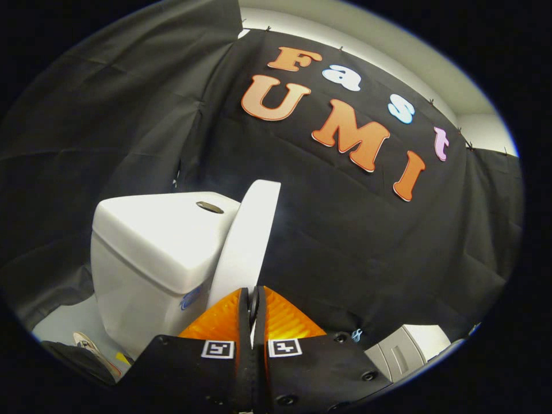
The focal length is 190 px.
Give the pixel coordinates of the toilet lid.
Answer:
[246,241]

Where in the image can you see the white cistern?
[149, 259]

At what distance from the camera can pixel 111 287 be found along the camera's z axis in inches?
4.97

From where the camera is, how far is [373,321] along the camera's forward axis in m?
1.013

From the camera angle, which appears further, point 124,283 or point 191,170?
point 191,170

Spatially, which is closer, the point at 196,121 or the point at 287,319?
the point at 287,319

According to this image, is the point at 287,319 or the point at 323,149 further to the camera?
the point at 323,149

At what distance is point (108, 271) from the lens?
12.5 cm

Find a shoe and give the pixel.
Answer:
[94,349]

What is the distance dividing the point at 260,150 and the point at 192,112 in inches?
19.32

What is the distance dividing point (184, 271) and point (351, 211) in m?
0.973

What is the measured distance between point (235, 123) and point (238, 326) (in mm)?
1111

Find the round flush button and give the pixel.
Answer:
[210,207]

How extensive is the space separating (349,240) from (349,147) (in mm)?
579

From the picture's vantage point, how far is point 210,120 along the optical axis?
974 mm

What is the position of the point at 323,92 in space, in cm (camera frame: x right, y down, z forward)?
(31.3, -78.8, 91.5)

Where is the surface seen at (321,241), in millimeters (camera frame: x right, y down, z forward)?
(249, 210, 992)

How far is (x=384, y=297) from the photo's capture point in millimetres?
996

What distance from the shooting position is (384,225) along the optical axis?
3.173 ft

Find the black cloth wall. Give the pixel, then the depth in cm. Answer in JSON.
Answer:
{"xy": [367, 241], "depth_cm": 97.9}

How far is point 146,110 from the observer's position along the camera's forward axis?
641 millimetres

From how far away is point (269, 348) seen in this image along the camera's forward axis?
0.060 meters
